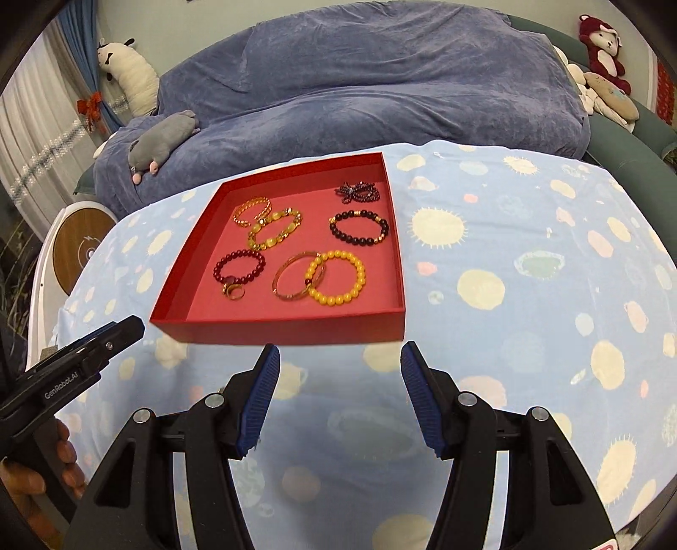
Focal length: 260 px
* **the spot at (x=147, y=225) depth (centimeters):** 46
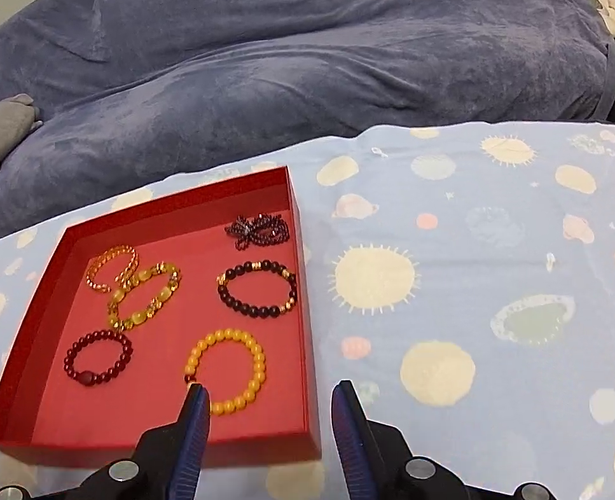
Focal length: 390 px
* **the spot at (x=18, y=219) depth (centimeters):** 87
